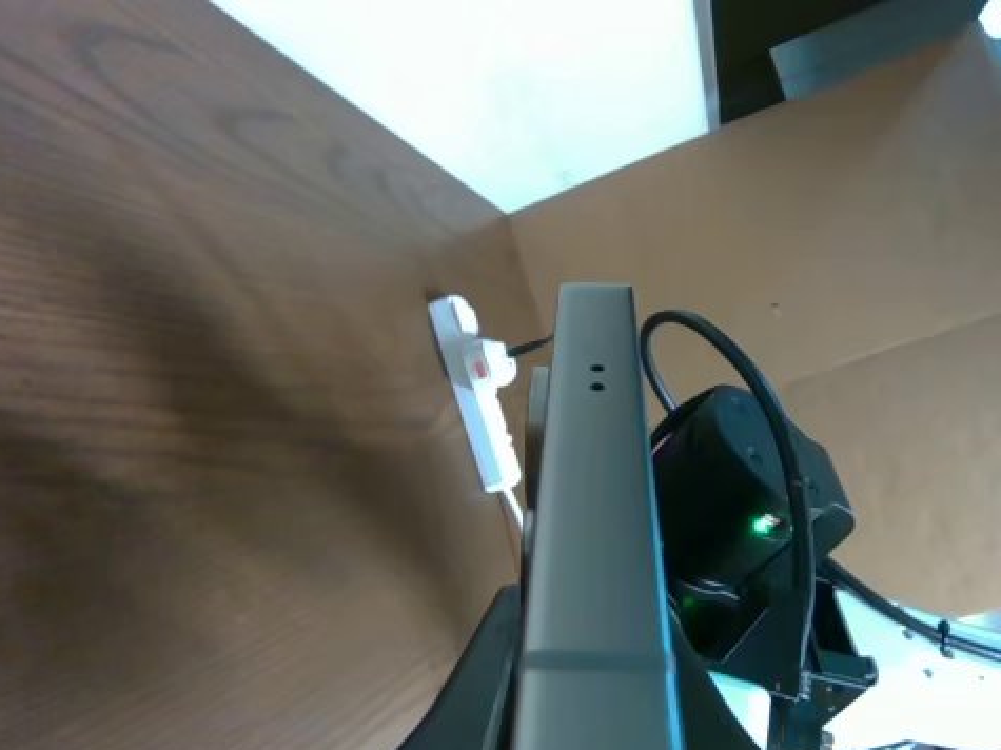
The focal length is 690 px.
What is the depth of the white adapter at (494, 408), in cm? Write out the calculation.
Physical size ≈ 20.5 cm
Opposite edges: (457, 295), (518, 481)
Size in the image = √((518 − 457)² + (481 − 295)²) = 196 px
Distance from the camera = focal length × physical size ÷ size in the image = 690 × 20.5 ÷ 196 = 72.2 cm
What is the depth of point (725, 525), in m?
0.225
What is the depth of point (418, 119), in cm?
76.0
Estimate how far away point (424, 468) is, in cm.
58.8
